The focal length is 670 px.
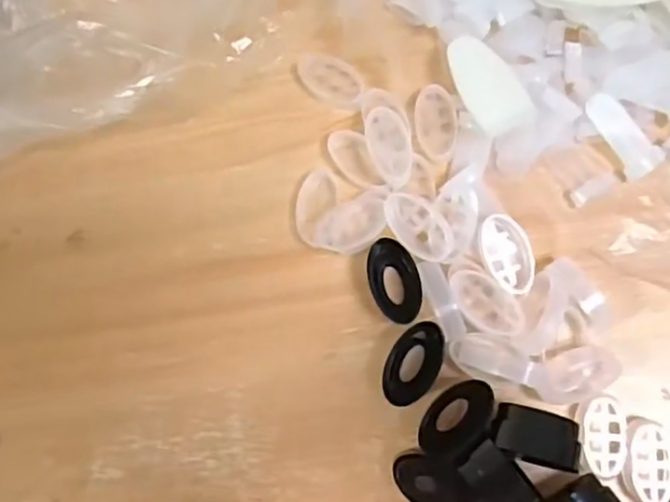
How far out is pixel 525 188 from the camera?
282 millimetres

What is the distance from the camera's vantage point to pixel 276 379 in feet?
0.91

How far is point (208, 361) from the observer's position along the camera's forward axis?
285mm

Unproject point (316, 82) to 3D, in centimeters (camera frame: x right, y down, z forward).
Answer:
(-0.8, -7.5, 29.6)

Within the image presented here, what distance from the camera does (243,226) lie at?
0.966 ft

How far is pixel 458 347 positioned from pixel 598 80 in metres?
0.12

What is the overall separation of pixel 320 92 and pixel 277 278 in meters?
0.09

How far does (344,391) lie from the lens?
27.4 centimetres

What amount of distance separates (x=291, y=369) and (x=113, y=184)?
114 millimetres

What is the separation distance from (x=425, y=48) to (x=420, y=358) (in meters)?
0.14

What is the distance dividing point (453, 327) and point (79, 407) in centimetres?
16.2

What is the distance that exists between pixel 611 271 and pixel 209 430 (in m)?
0.18

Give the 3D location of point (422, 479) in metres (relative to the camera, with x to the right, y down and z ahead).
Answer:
(0.033, 0.086, 0.253)

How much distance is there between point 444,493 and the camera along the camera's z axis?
25.2cm

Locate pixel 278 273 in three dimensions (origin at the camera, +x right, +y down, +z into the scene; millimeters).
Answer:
(-24, 10, 288)

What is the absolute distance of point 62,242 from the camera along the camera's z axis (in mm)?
295

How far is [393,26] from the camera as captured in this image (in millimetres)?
301

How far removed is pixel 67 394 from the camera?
0.29m
